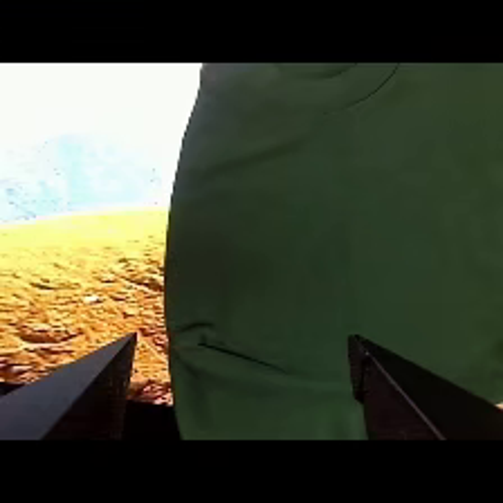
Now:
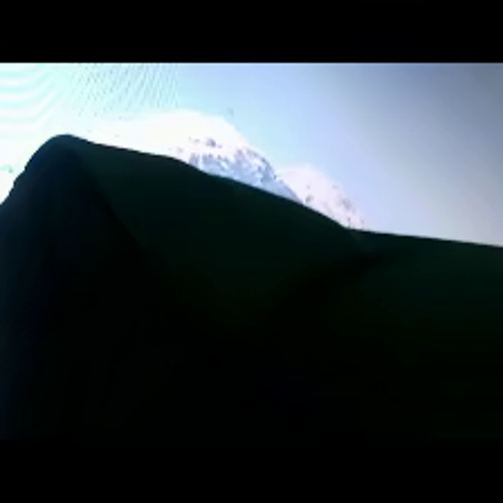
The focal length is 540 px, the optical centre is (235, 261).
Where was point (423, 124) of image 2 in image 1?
out of view
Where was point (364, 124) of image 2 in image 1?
out of view
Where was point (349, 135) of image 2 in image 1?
out of view
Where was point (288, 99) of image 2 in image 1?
out of view
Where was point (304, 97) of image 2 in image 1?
out of view
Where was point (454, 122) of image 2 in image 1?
out of view
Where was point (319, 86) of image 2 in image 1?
out of view
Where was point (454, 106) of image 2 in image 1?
out of view
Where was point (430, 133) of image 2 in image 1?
out of view
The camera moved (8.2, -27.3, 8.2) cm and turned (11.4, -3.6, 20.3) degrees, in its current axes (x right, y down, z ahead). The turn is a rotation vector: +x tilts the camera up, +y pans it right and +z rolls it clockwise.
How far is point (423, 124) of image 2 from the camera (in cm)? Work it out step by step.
In image 1: out of view, so can't triangulate
Depth ≈ 32.6 cm
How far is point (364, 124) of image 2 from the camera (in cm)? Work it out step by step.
In image 1: out of view, so can't triangulate
Depth ≈ 30.6 cm
